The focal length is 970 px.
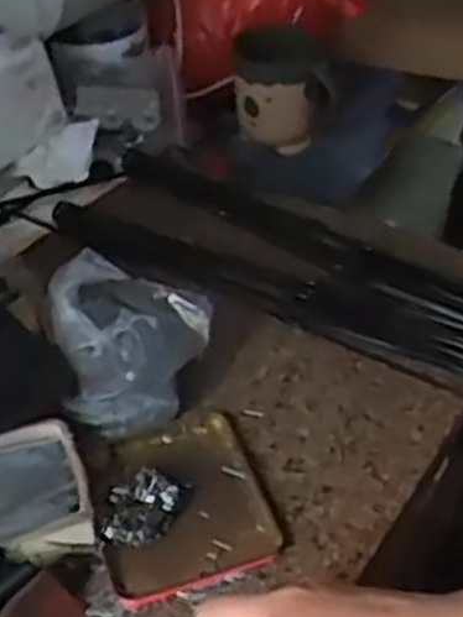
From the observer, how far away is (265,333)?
2.314 ft

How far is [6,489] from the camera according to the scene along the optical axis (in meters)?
0.59

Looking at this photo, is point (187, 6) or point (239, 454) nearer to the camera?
point (239, 454)

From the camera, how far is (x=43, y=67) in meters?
0.83

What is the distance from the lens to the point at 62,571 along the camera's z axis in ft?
1.76

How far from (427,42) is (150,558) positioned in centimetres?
72.7

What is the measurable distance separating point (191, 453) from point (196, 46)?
466mm

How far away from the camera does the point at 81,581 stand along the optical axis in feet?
1.78

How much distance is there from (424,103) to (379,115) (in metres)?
0.05

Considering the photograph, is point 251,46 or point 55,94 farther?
point 251,46

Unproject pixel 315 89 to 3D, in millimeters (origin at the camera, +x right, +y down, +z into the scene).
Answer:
(81, -211, 950)

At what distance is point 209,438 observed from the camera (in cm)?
62.8

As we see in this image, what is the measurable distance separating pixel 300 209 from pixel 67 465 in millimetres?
322

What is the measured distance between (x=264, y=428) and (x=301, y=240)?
0.19 metres

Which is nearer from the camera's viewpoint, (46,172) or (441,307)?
(441,307)

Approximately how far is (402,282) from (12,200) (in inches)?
12.65

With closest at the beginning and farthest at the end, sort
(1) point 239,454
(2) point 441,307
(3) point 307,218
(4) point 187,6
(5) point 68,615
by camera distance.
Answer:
(5) point 68,615 → (1) point 239,454 → (2) point 441,307 → (3) point 307,218 → (4) point 187,6

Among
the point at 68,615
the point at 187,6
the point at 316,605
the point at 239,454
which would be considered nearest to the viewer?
the point at 316,605

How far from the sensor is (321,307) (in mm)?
705

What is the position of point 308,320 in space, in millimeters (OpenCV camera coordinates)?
(56, 9, 704)

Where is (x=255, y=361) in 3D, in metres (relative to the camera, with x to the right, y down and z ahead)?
(0.017, 0.038, 0.687)

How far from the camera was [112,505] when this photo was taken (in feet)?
1.90

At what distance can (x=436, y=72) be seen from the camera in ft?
3.59
